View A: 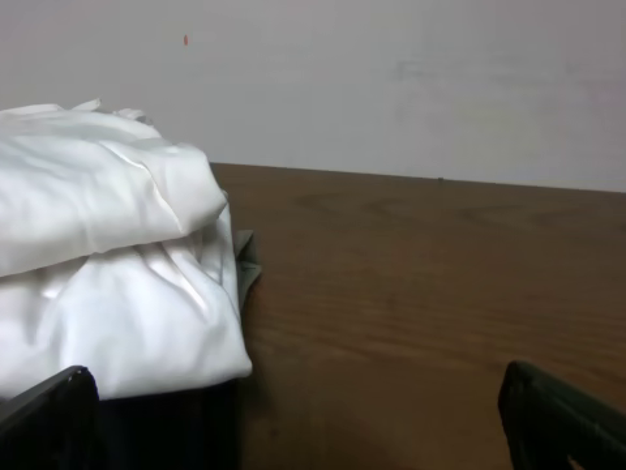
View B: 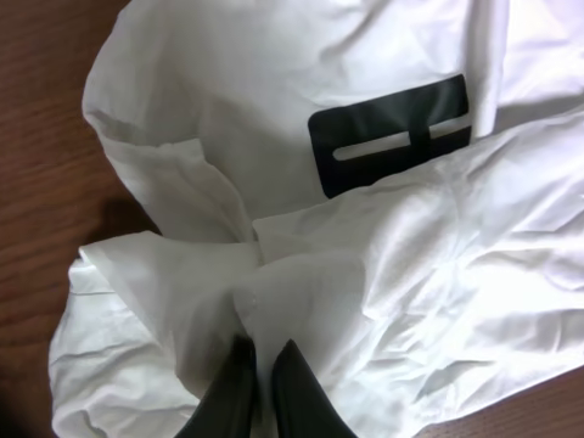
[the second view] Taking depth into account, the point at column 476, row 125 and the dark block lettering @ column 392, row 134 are 4 cm apart.
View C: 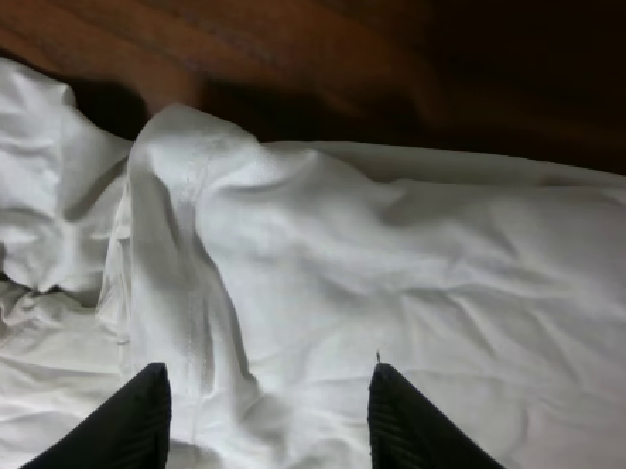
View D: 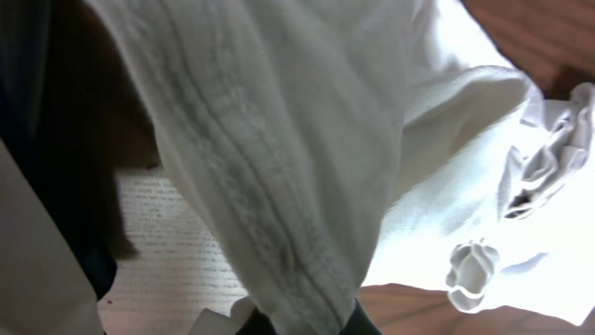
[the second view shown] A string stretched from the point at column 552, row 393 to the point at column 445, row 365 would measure 7 cm.
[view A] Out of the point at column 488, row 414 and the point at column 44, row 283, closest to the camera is the point at column 44, row 283.
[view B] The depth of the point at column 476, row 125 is 22 cm.
